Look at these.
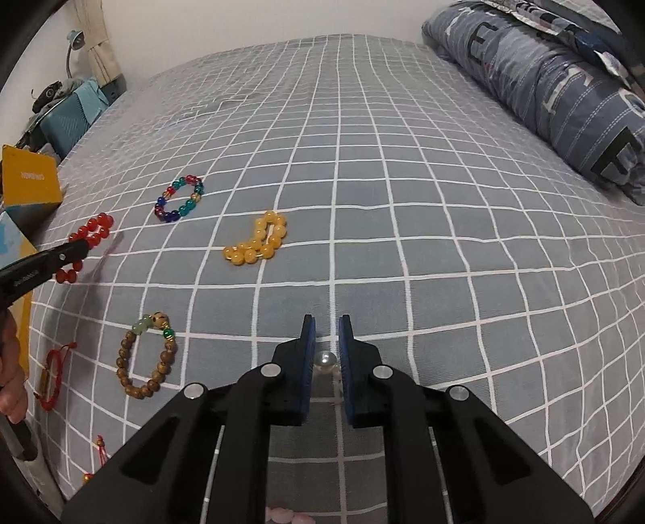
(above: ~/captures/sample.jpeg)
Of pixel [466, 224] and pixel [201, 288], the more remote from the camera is pixel [466, 224].
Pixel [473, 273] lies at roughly 0.163 m from the camera.
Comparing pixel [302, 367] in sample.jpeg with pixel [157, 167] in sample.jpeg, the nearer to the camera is pixel [302, 367] in sample.jpeg.
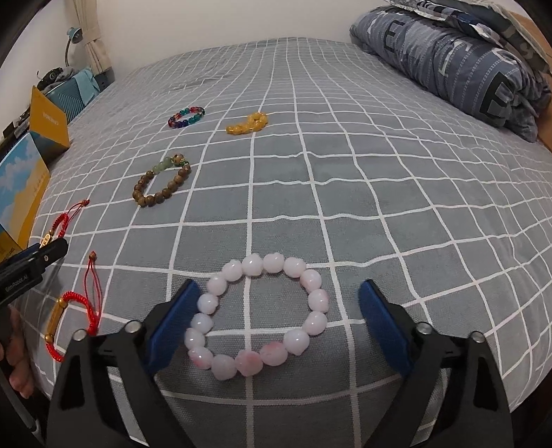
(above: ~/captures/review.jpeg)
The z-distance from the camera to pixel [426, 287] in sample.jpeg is 0.159 m.
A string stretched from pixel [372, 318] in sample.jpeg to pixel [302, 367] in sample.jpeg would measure 0.081 m.
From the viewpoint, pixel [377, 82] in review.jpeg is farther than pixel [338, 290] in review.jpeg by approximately 0.333 m.
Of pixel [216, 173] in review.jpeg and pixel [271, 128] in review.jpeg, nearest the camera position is pixel [216, 173] in review.jpeg.
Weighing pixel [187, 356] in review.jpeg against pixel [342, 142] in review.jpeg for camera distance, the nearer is pixel [187, 356] in review.jpeg.
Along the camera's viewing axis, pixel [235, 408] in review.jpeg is 0.070 m out.
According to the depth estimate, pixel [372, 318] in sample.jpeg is 0.149 m from the camera.
